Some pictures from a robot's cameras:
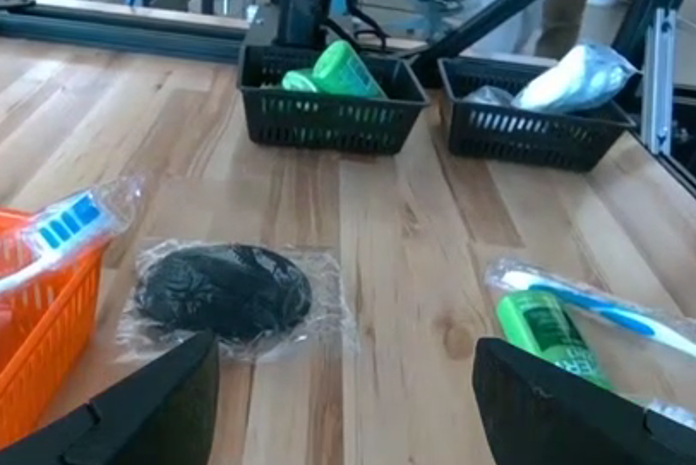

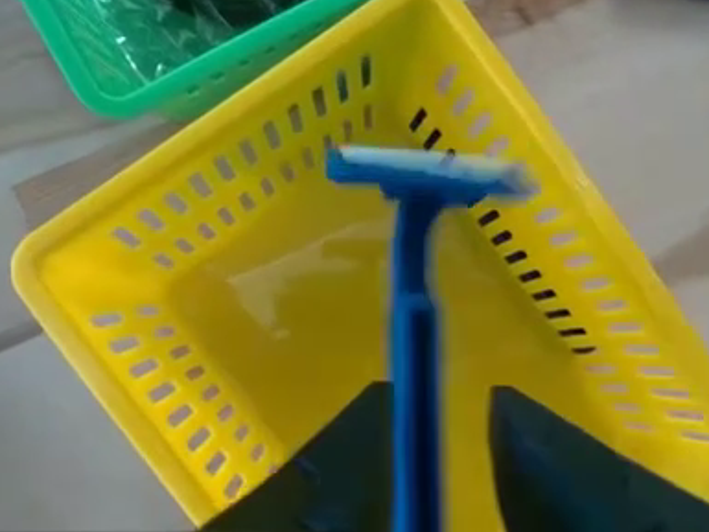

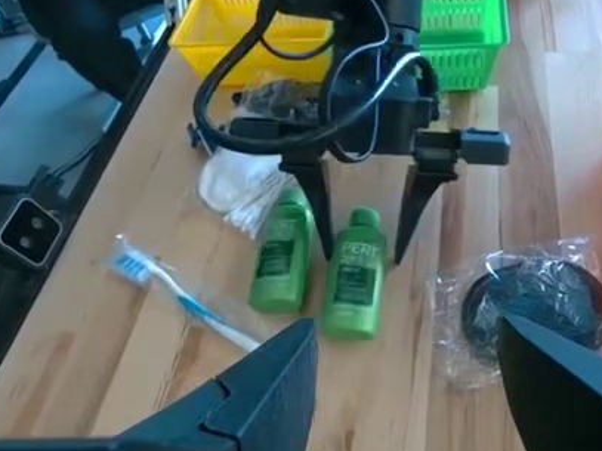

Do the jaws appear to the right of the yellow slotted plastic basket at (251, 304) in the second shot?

Yes.

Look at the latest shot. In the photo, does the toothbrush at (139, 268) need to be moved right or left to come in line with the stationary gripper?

Right.

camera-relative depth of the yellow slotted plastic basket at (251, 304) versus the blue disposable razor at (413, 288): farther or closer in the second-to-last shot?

Farther.

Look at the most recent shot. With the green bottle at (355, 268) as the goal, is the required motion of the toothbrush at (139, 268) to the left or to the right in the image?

Right.

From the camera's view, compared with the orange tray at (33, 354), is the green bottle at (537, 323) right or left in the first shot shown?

Right.

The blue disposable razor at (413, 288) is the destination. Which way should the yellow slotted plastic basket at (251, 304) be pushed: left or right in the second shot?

Right.

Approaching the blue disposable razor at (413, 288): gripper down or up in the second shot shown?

Up.

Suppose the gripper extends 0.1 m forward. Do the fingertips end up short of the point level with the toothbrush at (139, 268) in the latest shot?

Yes.

